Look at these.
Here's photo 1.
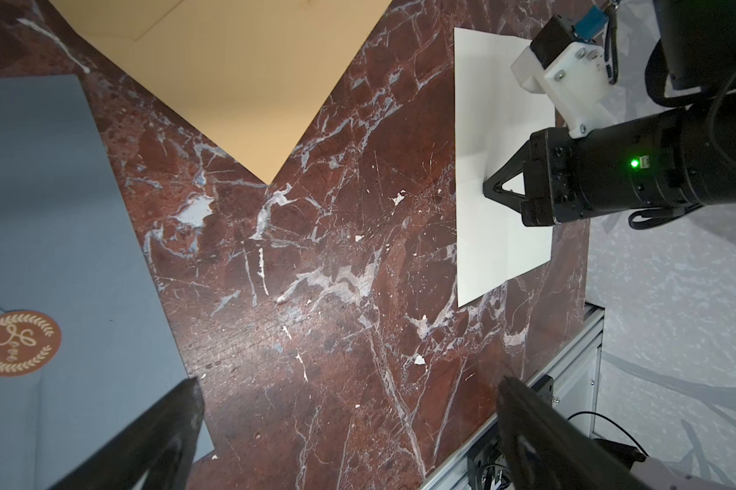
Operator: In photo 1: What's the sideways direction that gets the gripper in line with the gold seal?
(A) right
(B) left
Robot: (B)
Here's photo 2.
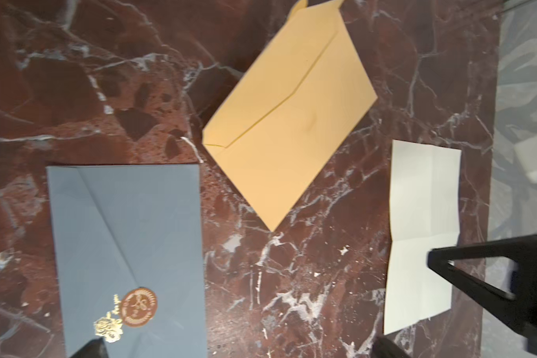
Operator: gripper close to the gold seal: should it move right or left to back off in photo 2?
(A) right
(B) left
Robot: (A)
